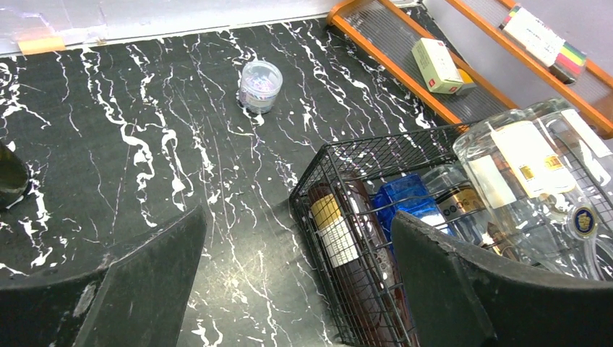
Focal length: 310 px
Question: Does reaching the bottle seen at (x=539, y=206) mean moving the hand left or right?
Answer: right

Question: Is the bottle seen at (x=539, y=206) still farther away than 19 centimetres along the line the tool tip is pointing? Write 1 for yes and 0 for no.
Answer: 0

